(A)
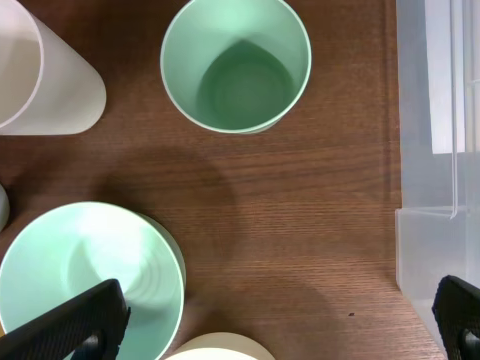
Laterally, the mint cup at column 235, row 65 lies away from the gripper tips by 0.036 meters to the left.
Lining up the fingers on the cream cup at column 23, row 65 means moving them 0.186 meters to the left and 0.045 meters up.
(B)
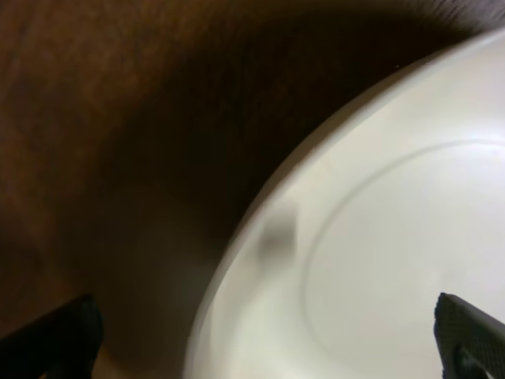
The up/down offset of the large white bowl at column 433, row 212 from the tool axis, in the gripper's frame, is 0.010 meters up.
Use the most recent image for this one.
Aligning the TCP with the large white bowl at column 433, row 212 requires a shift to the right.
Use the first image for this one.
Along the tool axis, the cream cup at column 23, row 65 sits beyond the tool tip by 0.172 meters.
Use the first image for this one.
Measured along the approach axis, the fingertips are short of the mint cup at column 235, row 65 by 0.187 meters.
